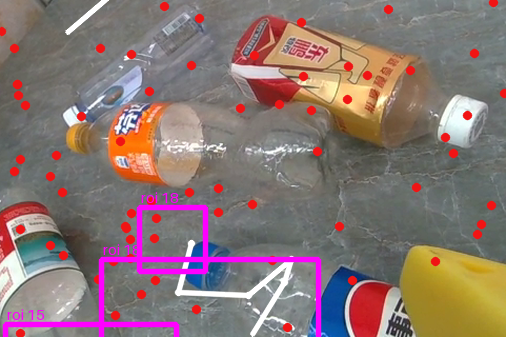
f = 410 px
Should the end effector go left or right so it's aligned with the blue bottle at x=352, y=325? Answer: Right.
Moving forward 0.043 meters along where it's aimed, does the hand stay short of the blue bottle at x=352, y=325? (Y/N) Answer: Y.
